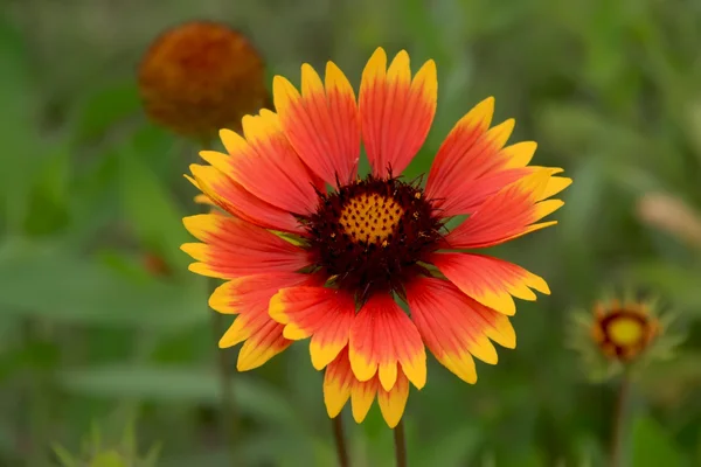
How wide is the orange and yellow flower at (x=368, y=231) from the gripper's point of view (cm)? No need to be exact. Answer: 6 centimetres, roughly.
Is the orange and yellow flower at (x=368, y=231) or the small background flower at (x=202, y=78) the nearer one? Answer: Looks like the orange and yellow flower.
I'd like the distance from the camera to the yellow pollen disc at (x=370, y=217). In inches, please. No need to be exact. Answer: Somewhere near 10 inches.
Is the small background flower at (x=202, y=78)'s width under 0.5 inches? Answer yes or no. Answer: No.
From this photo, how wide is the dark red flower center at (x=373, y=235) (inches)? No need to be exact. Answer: Best guess: 1 inch.
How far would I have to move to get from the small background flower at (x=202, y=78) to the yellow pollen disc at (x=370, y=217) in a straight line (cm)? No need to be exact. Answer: About 7 centimetres apart.
